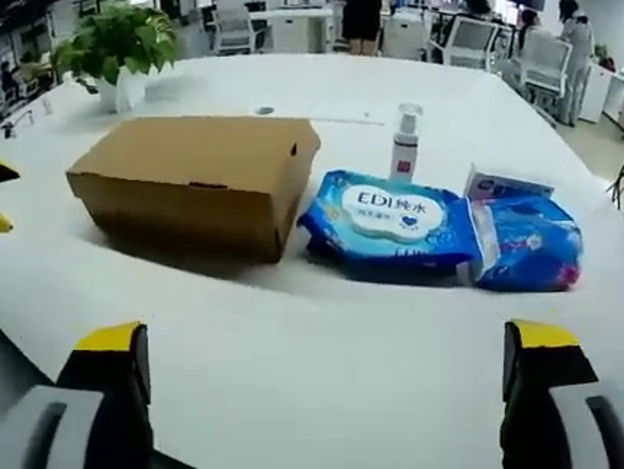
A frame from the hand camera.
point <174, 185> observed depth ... 271 millimeters.
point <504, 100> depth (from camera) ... 667 millimeters.
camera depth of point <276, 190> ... 265 millimeters.
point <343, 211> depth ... 317 millimeters.
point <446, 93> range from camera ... 678 millimeters.
